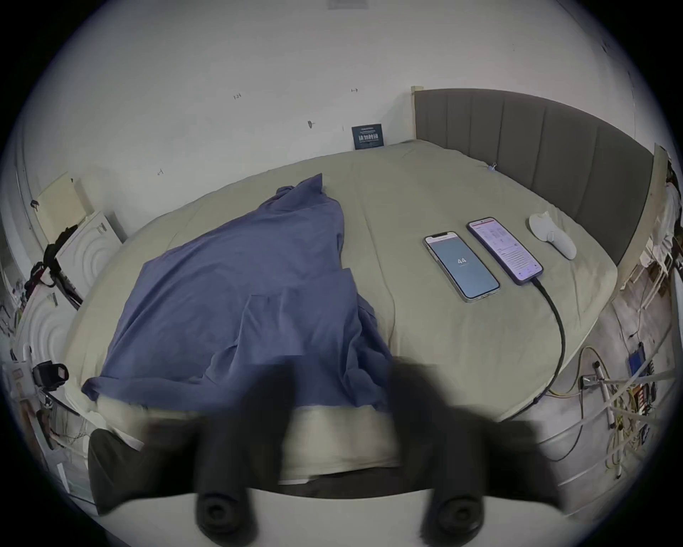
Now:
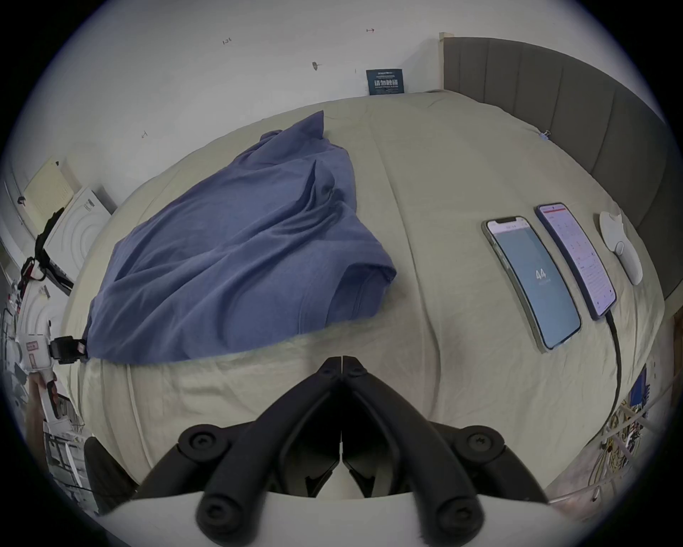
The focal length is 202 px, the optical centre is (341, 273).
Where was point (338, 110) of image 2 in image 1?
[330, 165]
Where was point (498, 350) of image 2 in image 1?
[431, 300]
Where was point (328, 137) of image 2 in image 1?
[325, 192]
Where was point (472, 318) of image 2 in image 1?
[413, 285]
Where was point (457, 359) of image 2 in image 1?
[405, 304]
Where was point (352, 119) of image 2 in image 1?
[342, 176]
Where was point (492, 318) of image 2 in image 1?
[426, 285]
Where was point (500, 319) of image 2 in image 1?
[431, 285]
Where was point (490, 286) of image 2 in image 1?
[424, 270]
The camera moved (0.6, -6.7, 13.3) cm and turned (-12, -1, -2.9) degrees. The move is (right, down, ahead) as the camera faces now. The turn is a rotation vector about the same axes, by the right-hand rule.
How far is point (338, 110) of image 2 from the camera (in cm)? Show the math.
In image 1: (330, 165)
Lens distortion: too large to triangulate
Depth ≈ 42.0 cm
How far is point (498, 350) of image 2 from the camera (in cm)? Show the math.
In image 1: (431, 300)
Lens distortion: too large to triangulate
Depth ≈ 11.0 cm
